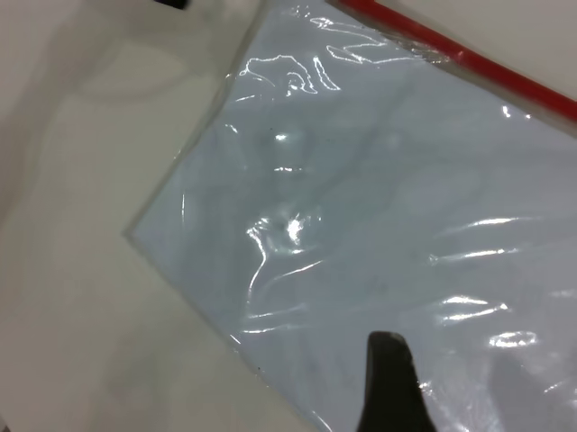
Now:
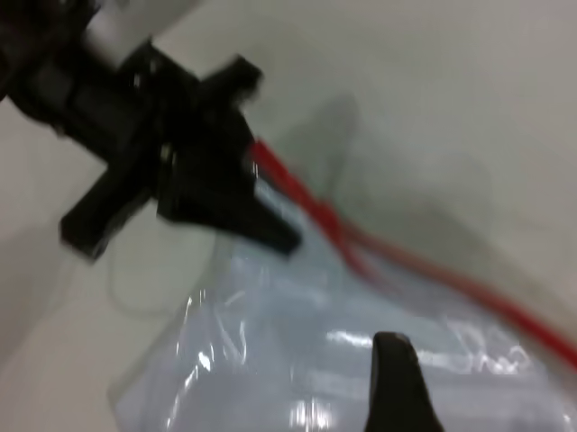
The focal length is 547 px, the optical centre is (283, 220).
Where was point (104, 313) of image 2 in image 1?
[110, 183]
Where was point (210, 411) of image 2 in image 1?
[226, 243]
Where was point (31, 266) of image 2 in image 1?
[26, 155]
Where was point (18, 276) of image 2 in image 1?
[15, 166]
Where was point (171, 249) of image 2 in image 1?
[166, 117]
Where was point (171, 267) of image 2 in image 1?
[169, 133]
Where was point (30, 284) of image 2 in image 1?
[29, 171]
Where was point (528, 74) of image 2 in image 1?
out of view
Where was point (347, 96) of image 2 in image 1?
out of view
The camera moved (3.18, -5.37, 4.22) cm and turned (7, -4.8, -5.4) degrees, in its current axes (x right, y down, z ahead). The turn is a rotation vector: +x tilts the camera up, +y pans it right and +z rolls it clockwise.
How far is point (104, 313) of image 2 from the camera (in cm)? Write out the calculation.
Same point in image 1: (110, 183)
Lens distortion: small
With the camera's turn undone = (110, 183) rotated by (-7, 4.8, 5.4) degrees = (161, 236)
Disparity in y = 236 - 313 = -77 px
Pixels from centre = 236 - 220 = 16 px
Depth = (focal length × move down - pixels from centre × move ahead) / disparity = (547 × (-5.37) - 16 × 4.22) / (-77) = (-2937.39 - 67.52) / (-77) = -3004.91 / (-77) = 39.0 cm
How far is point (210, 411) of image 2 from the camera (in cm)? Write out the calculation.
Same point in image 1: (226, 243)
Lens distortion: small
With the camera's turn undone = (226, 243) rotated by (-7, 4.8, 5.4) degrees = (267, 307)
Disparity in y = 307 - 411 = -104 px
Pixels from centre = 307 - 220 = 87 px
Depth = (focal length × move down - pixels from centre × move ahead) / disparity = (547 × (-5.37) - 87 × 4.22) / (-104) = (-2937.39 - 367.14) / (-104) = -3304.53 / (-104) = 31.8 cm
